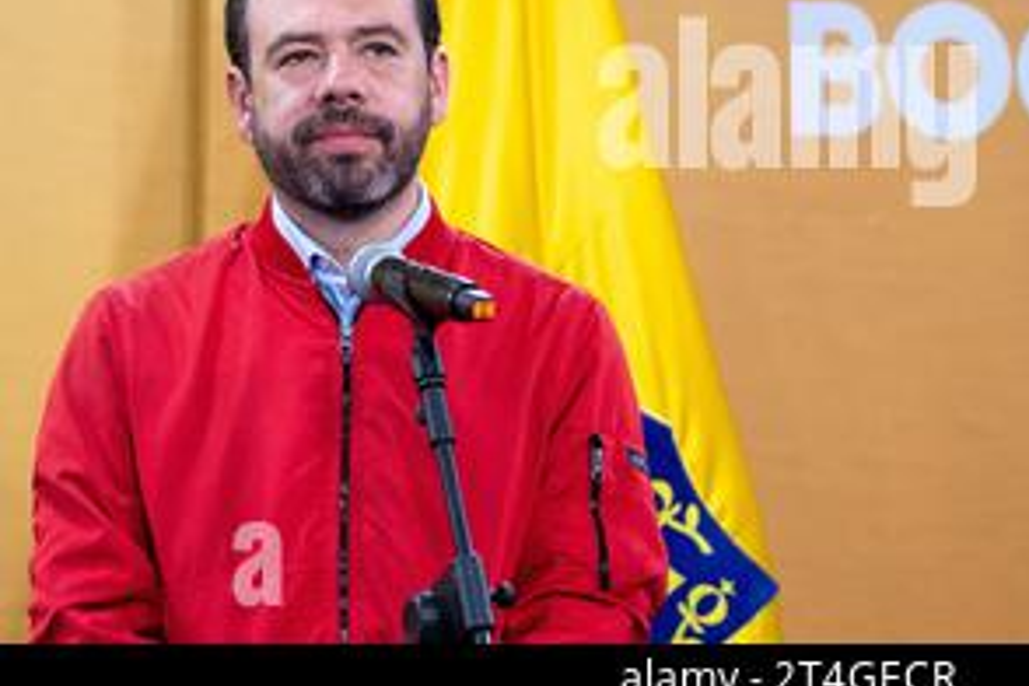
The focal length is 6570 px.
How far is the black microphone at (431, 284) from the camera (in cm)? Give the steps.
Edges: (351, 269), (492, 318)
Real span across the view ≈ 10.3 cm
Span in pixels = √((492 - 351)² + (318 - 269)²) = 149 px
Depth = focal length · real span / span in pixels = 6570 · 10.3 / 149 = 454.2 cm
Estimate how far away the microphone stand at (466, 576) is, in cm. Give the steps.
Edges: (433, 324), (423, 643)
Real span across the view ≈ 21.9 cm
Span in pixels = √((433 - 423)² + (643 - 324)²) = 319 px
Depth = focal length · real span / span in pixels = 6570 · 21.9 / 319 = 451.0 cm
